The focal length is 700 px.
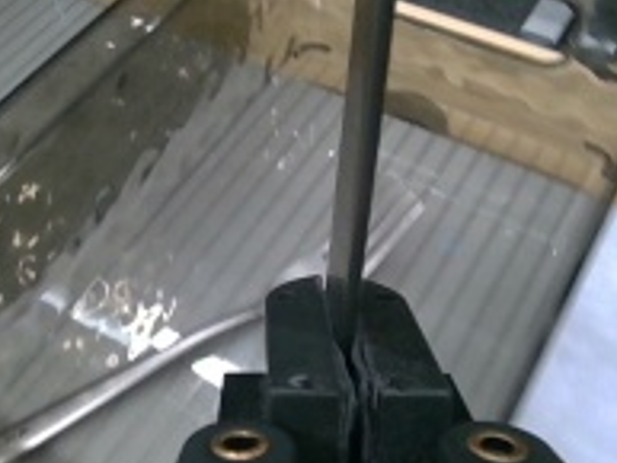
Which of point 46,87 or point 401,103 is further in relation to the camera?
point 401,103

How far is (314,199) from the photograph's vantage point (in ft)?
0.932

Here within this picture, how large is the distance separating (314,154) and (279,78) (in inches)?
1.95

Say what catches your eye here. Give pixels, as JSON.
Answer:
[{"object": "thin metal utensil", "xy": [366, 106]}]

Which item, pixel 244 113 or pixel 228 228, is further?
pixel 244 113

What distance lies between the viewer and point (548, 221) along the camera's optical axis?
10.90 inches

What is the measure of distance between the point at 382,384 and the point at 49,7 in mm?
344

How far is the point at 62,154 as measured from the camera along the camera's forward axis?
0.236 metres

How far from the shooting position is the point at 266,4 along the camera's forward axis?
300mm

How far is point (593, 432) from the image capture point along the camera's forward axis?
22.7cm

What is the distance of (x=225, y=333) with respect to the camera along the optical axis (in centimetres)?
24.8

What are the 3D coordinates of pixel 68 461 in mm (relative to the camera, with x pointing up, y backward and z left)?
(-77, -222, 80)

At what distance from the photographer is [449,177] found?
29.0 cm

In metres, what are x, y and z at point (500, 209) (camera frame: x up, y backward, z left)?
(0.008, -0.280, -0.075)

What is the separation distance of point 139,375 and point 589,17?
0.667ft

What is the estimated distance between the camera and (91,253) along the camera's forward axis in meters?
0.266

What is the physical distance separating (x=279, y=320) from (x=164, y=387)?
15.7 cm

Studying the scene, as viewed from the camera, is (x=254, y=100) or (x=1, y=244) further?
(x=254, y=100)
